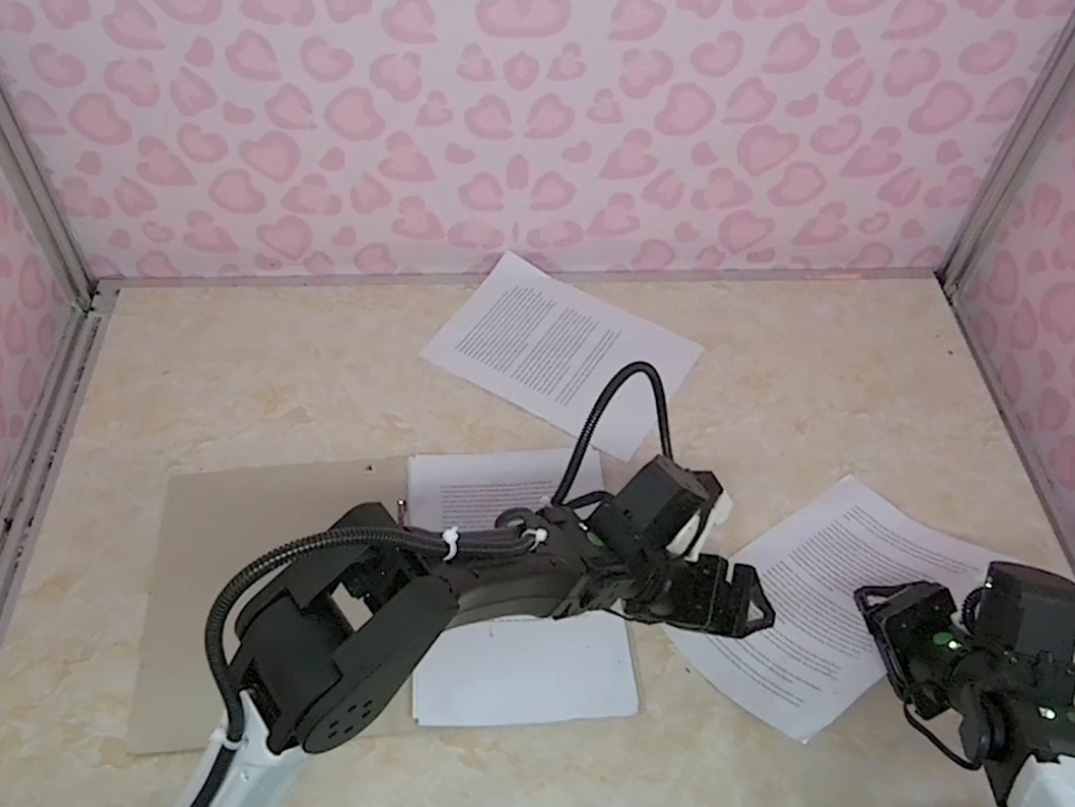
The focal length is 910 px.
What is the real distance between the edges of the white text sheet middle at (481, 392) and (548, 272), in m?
0.21
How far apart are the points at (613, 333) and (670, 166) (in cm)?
21.8
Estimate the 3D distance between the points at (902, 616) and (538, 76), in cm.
66.9
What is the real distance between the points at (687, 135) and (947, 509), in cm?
51.7
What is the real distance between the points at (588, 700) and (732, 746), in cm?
13.8
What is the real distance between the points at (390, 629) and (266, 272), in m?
0.81
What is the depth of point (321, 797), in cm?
82.4
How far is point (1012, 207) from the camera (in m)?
1.14
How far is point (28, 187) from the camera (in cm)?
111.6
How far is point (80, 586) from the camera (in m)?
0.96
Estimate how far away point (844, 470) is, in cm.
103.9
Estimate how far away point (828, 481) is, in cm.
103.6
